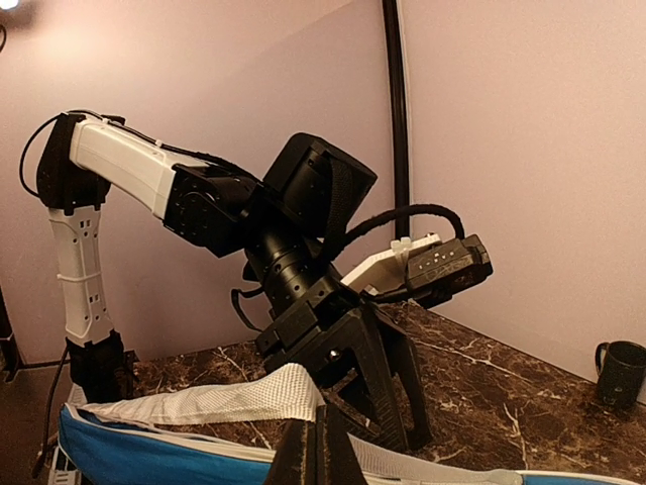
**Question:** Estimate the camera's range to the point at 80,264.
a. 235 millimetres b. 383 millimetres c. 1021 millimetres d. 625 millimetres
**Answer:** b

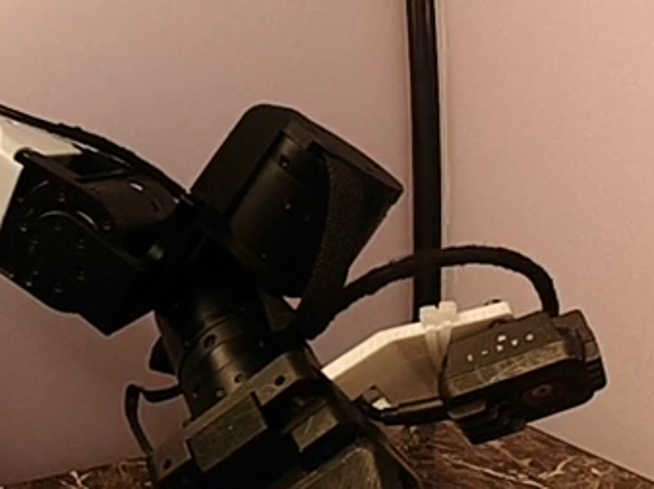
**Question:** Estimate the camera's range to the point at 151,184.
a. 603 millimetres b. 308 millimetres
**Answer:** b

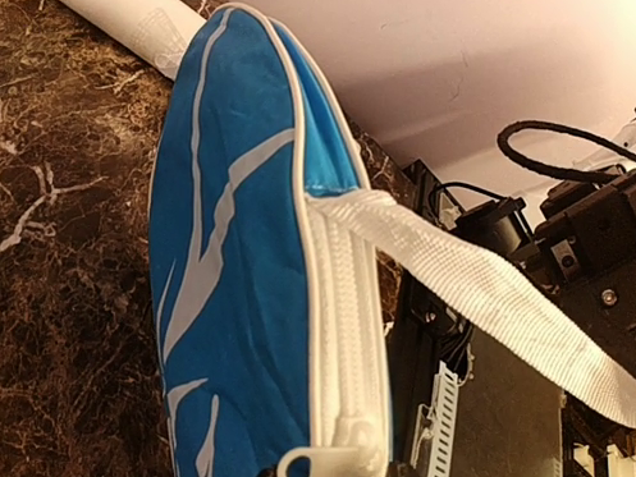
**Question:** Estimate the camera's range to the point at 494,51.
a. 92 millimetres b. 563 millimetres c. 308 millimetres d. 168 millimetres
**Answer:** b

